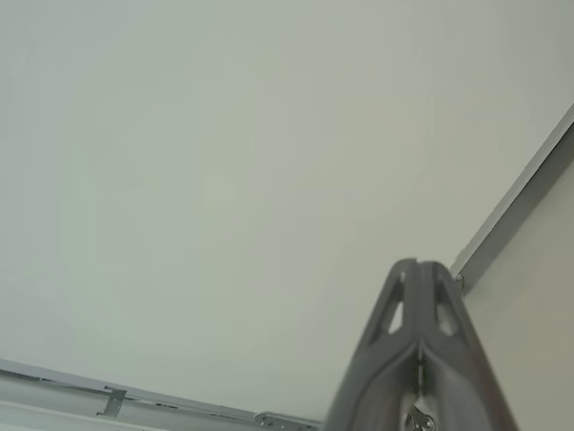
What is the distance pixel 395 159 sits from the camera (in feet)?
2.112

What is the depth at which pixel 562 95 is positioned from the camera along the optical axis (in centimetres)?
58.6

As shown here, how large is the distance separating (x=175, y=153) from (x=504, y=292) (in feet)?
1.727

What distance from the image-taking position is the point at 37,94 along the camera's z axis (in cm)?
61.5

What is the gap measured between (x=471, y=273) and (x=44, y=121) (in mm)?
672

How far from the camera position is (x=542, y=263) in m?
0.638

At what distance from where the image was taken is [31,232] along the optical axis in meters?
0.707

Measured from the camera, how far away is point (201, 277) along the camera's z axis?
75.2cm

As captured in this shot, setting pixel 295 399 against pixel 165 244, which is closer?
pixel 165 244

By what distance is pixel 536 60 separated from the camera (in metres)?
0.565

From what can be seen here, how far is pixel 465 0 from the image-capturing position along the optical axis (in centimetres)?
53.7

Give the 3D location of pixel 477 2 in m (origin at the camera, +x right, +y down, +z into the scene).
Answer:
(0.226, -0.259, 0.537)

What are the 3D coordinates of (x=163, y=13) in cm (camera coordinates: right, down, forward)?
(-13.2, -22.2, 56.8)

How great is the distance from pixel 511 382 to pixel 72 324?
667 millimetres

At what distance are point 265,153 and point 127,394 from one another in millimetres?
510

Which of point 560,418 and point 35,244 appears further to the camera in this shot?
point 35,244

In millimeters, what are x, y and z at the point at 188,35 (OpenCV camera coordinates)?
(-107, -203, 578)

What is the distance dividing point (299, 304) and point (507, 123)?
43.0cm

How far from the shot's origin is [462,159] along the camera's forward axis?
639 mm

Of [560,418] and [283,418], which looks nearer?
[560,418]

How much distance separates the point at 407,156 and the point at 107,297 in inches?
19.40

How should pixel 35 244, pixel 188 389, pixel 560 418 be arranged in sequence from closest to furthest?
pixel 560 418
pixel 35 244
pixel 188 389

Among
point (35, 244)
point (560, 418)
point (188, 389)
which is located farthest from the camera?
point (188, 389)
